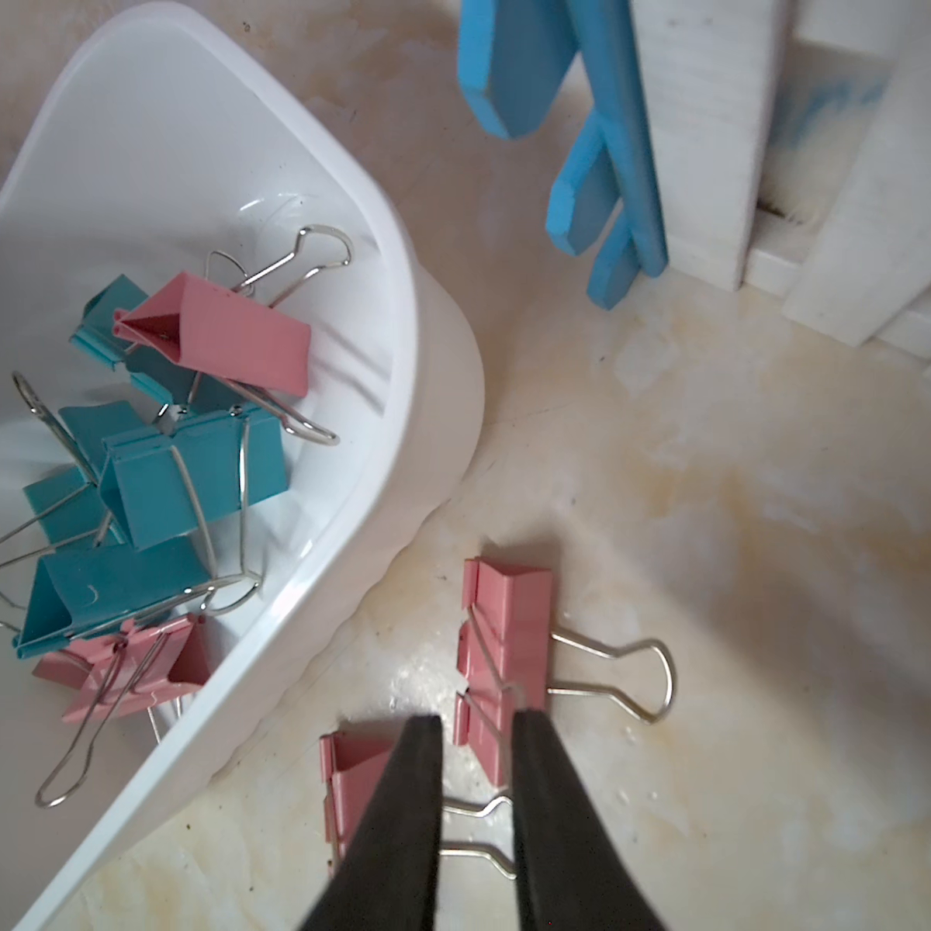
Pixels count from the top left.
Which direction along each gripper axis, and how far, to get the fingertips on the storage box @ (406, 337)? Left 0.013 m, then up 0.062 m, then forward 0.038 m.
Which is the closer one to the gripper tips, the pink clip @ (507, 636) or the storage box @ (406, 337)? The pink clip.
